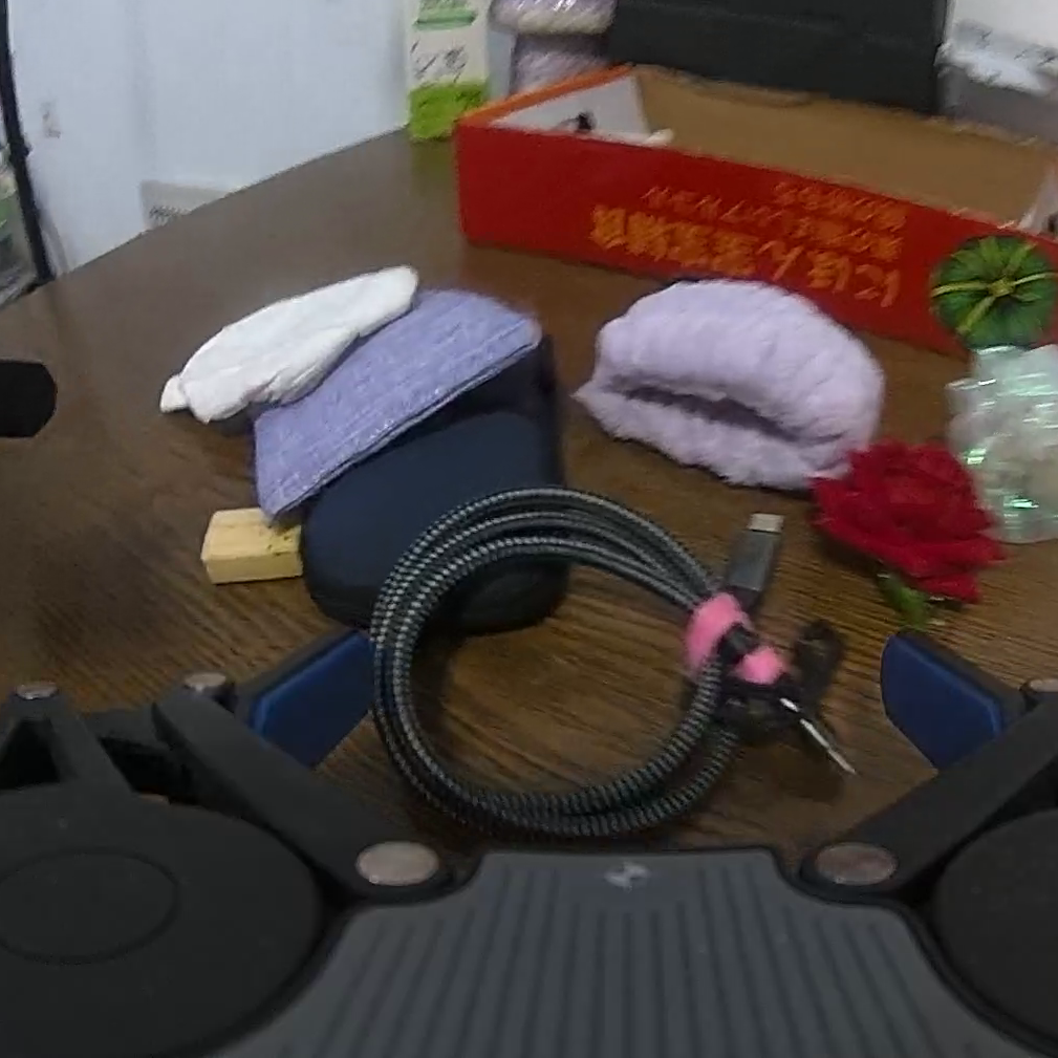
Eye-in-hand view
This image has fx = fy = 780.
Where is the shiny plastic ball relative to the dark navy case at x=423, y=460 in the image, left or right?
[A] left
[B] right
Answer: B
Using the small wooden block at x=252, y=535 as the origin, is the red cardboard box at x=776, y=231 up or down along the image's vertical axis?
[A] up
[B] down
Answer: A
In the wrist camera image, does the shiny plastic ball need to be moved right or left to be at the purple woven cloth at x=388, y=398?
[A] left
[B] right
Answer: A
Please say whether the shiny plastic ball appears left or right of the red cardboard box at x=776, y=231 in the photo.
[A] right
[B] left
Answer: A
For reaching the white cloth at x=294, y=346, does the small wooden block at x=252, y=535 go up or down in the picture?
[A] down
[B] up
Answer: B
